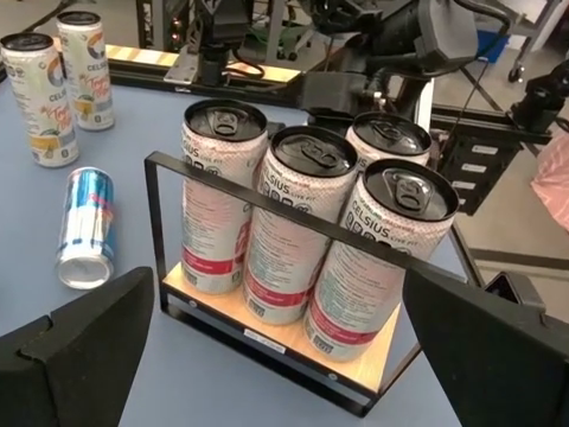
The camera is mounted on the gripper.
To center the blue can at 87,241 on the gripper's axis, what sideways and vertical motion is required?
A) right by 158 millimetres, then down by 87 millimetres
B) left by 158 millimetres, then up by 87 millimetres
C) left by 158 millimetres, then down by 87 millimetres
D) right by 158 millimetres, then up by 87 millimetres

C

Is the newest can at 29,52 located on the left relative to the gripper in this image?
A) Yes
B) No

A

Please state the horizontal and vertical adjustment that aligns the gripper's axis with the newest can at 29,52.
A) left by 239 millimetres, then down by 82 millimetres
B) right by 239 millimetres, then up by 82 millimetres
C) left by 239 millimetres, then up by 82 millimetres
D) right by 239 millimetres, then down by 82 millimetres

C

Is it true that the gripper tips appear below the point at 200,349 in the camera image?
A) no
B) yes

A

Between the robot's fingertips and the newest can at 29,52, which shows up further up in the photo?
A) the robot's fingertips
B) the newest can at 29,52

B

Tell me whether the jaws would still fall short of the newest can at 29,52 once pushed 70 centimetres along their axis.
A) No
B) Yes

A

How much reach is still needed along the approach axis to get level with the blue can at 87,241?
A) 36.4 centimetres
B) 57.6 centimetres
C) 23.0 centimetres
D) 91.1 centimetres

C

